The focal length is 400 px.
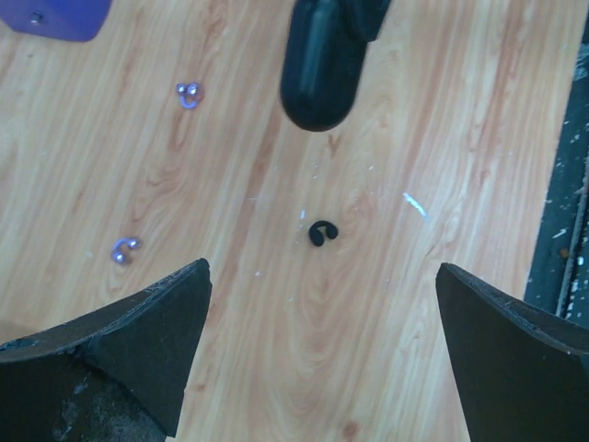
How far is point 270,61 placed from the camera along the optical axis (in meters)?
0.41

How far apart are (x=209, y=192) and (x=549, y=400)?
1.187 feet

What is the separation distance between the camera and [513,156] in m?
0.35

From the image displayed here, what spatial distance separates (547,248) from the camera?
344mm

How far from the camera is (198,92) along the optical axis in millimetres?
420

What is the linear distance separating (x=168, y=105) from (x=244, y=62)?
0.09 m

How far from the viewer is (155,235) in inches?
15.96

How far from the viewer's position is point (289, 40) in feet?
0.58

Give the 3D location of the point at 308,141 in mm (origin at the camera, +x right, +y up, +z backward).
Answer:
(15, 78, -393)

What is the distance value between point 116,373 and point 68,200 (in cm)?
40.0

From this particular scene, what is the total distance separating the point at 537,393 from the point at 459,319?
0.04 meters

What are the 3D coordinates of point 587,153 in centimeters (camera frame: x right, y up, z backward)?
(28.3, 6.6, -36.0)

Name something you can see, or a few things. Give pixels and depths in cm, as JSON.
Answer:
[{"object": "black earbud", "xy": [322, 233], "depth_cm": 37.4}]

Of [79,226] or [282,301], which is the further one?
[79,226]

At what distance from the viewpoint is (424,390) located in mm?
336

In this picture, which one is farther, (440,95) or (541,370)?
(440,95)

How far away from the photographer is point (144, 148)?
0.42 metres

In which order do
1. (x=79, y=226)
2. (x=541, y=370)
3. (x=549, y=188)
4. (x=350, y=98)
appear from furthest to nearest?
(x=79, y=226), (x=549, y=188), (x=350, y=98), (x=541, y=370)
